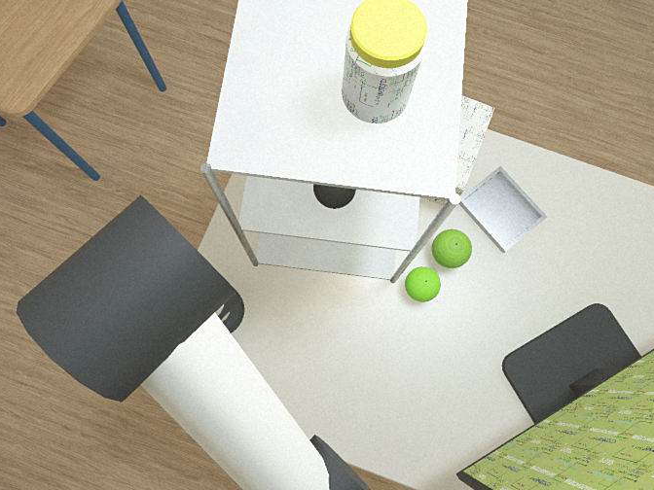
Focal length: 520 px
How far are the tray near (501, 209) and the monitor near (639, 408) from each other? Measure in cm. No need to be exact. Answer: The real-world distance between the tray near (501, 209) and the monitor near (639, 408) is approximately 44cm.
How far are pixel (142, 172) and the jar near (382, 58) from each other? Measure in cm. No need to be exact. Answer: The real-world distance between pixel (142, 172) and the jar near (382, 58) is approximately 146cm.
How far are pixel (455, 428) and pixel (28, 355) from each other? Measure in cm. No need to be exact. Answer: The real-world distance between pixel (455, 428) and pixel (28, 355) is approximately 132cm.
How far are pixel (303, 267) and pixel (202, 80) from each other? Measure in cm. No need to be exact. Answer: The real-world distance between pixel (303, 267) and pixel (202, 80) is approximately 117cm.
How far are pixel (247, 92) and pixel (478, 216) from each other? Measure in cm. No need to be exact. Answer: The real-world distance between pixel (247, 92) and pixel (478, 216) is approximately 54cm.
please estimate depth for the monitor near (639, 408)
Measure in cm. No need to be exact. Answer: The monitor near (639, 408) appears at a camera distance of 56cm.
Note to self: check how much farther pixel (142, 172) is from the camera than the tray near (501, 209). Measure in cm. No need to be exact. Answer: Along the depth axis, pixel (142, 172) lies beyond the tray near (501, 209) by 79cm.
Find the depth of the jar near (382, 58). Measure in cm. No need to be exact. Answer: Judging by eye, the jar near (382, 58) is 41cm from the camera.
